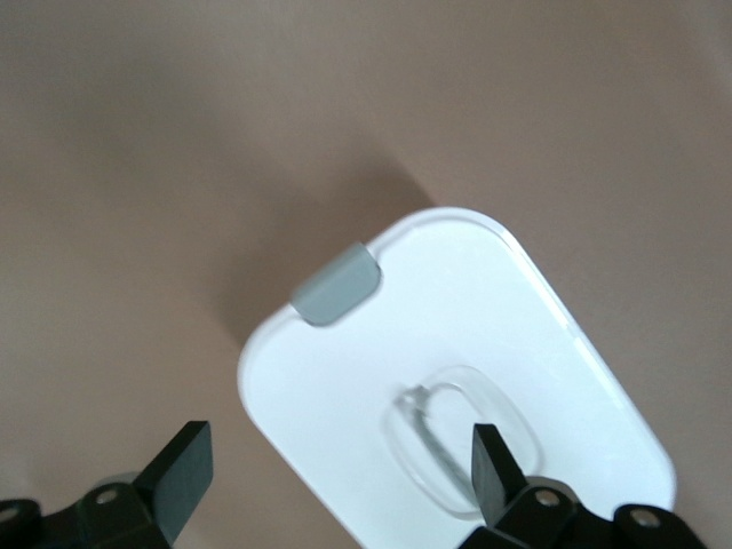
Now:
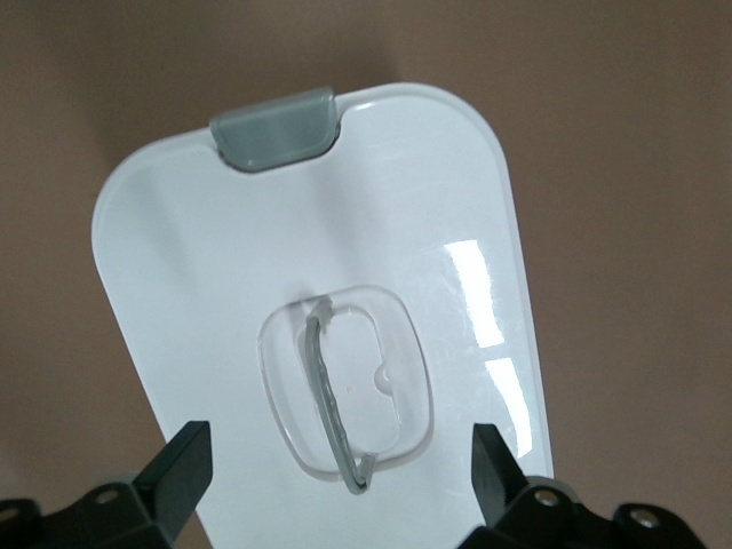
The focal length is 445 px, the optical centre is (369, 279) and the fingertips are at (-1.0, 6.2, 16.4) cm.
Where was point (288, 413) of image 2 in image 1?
[428, 480]
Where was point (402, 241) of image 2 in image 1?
[459, 327]
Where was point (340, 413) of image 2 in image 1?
[463, 468]
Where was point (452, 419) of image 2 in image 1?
[554, 440]
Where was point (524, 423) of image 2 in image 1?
[618, 425]
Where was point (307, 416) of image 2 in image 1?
[439, 479]
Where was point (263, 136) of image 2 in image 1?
[330, 299]
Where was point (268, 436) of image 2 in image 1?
[418, 500]
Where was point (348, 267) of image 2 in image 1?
[426, 360]
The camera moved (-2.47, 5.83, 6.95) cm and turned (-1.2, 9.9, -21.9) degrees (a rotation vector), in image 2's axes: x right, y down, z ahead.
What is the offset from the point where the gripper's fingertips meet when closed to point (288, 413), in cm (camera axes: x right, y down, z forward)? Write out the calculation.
In image 1: (428, 480)
Lens distortion: small
With the camera's turn undone = (428, 480) rotated by (1.2, -9.9, 21.9) degrees = (275, 463)
Shift in y = 463 - 413 = 50 px
Pixels from centre = 463 - 279 = 184 px
Depth = (focal length × move down - pixels from centre × move ahead) / shift = (445 × 5.83 - 184 × 6.95) / 50 = (2594.35 - 1278.8) / 50 = 1315.55 / 50 = 26.3 cm
Right of the camera = (x - centre x) × depth / focal length = (288 - 369) × 26.3 / 445 = -4.8 cm
Down from the camera = (y - centre y) × depth / focal length = (413 - 279) × 26.3 / 445 = 7.9 cm
Offset = (right, down, depth) - fingertips = (-4.8, 7.9, 26.3) - (-1.0, 6.2, 16.4) = (-3.8, 1.7, 9.9) cm
If I closed now, would that point be between the fingertips? no
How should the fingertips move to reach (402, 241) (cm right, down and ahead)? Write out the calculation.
In image 1: (459, 327)
Lens distortion: small
With the camera's turn undone = (459, 327) rotated by (1.2, -9.9, 21.9) degrees = (361, 332)
Shift in y = 332 - 241 = 91 px
Pixels from centre = 332 - 279 = 53 px
Depth = (focal length × move down - pixels from centre × move ahead) / shift = (445 × 5.83 - 53 × 6.95) / 91 = (2594.35 - 368.35) / 91 = 2226 / 91 = 24.5 cm
Right of the camera = (x - centre x) × depth / focal length = (402 - 369) × 24.5 / 445 = 1.8 cm
Down from the camera = (y - centre y) × depth / focal length = (241 - 279) × 24.5 / 445 = -2.1 cm
Offset = (right, down, depth) - fingertips = (1.8, -2.1, 24.5) - (-1.0, 6.2, 16.4) = (2.8, -8.3, 8.1) cm
If I closed now, would that point be between the fingertips? no
